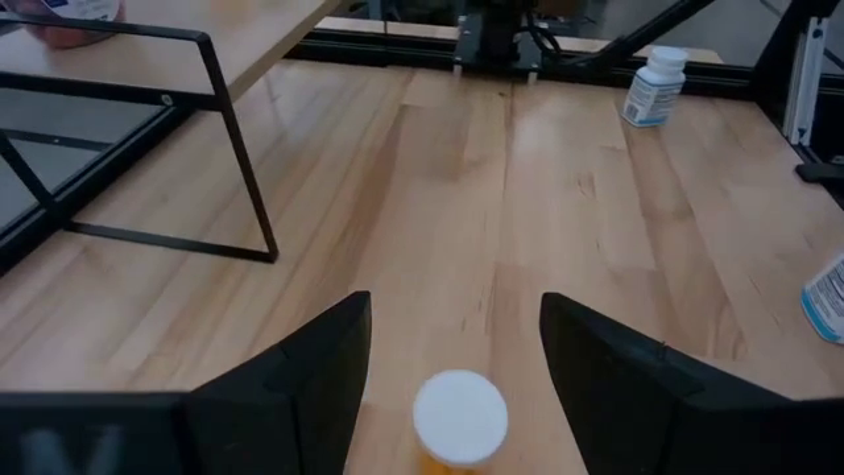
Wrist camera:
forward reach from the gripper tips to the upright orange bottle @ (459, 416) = 6.4 centimetres.
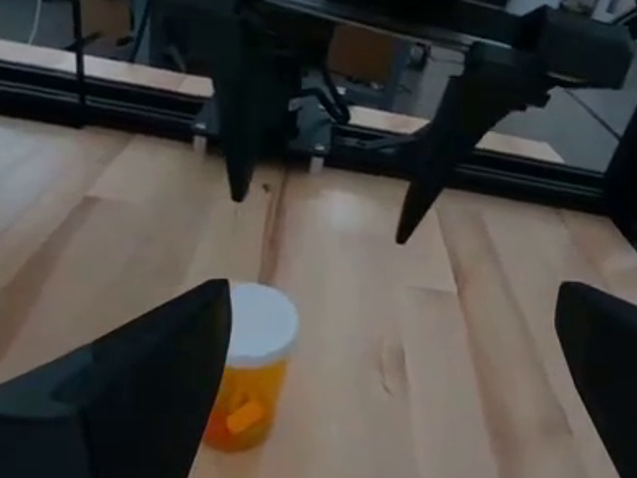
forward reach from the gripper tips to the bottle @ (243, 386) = 8.2 centimetres.
